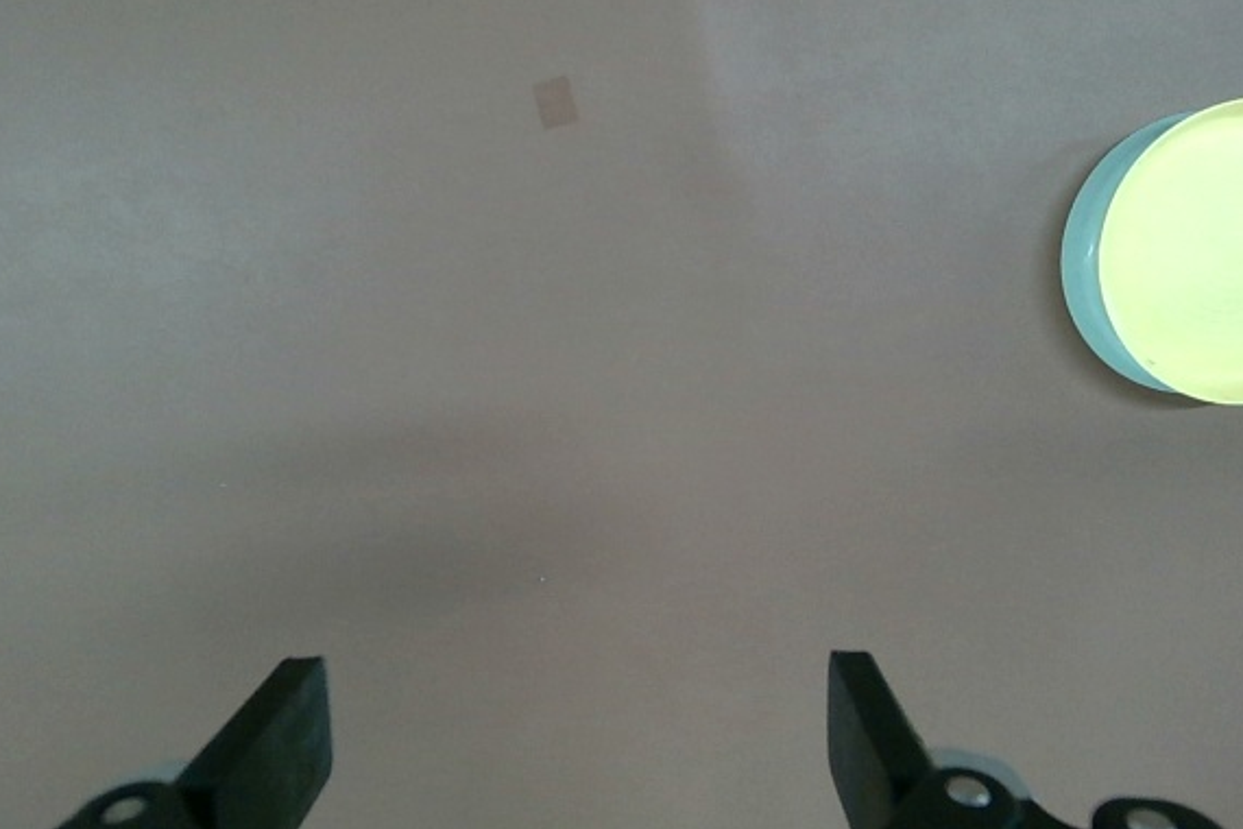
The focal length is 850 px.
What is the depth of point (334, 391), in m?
0.566
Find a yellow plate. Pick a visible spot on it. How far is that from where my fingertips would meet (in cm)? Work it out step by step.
Where the fingertips would meet: at (581, 669), depth ≈ 16.4 cm
Yellow plate: at (1211, 251), depth ≈ 52.8 cm
Ahead = object depth - fingertip depth = 52.8 - 16.4 = 36.4 cm
Right of the fingertips ≈ 37.3 cm
Down from the fingertips ≈ -12.4 cm
Distance = √(ahead² + right² + down²) = √(36.4² + 37.3² + (-12.4)²) = 53.6 cm
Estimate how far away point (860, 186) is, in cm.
54.1
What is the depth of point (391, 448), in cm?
56.9
